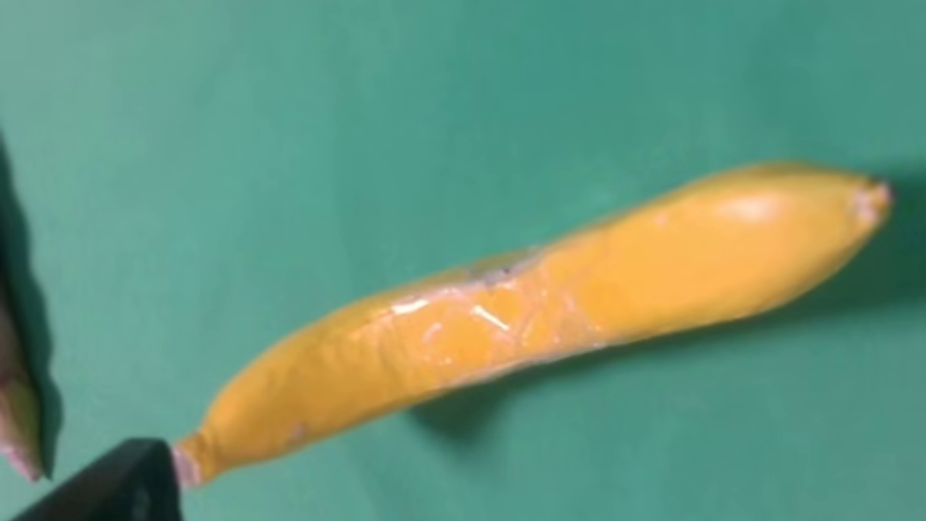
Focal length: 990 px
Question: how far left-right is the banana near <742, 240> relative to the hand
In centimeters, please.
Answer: 3.9 centimeters to the right

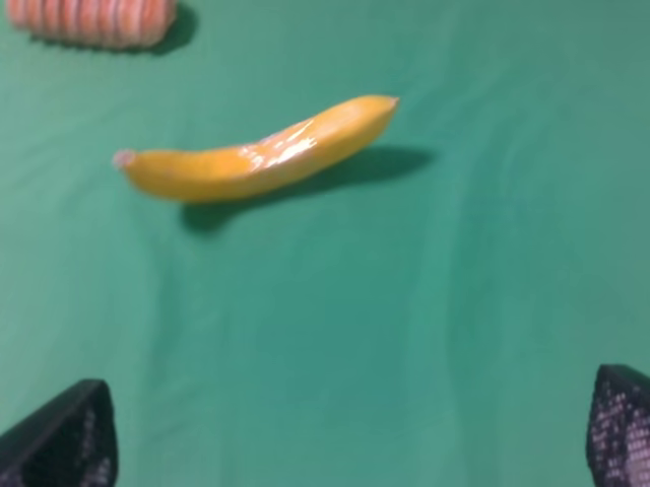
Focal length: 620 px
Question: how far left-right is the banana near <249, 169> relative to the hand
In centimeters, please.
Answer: 4.6 centimeters to the left

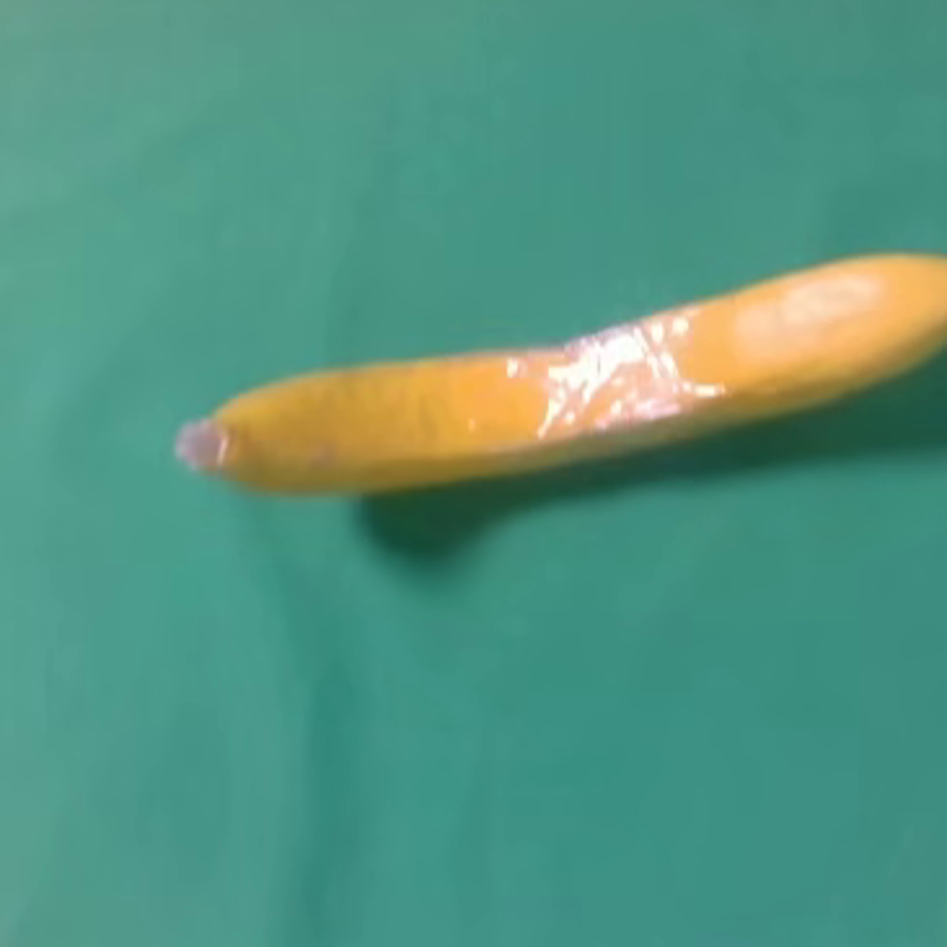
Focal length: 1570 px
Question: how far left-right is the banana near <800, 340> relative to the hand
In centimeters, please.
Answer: 6.7 centimeters to the right

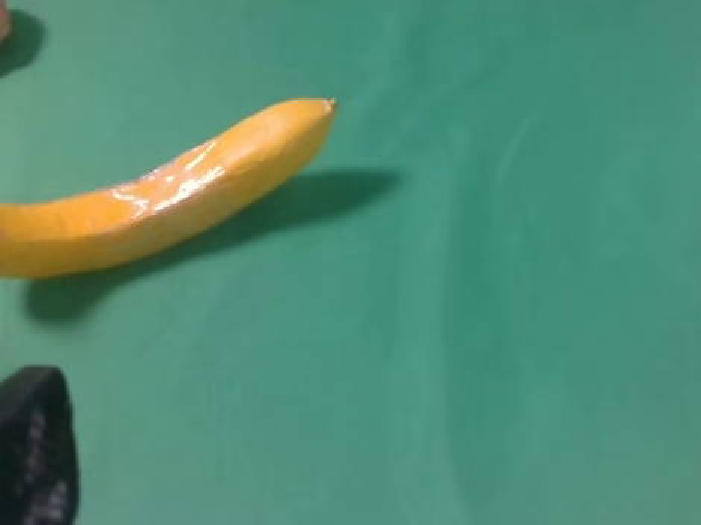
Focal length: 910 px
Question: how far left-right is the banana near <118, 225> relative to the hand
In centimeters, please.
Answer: 11.5 centimeters to the left

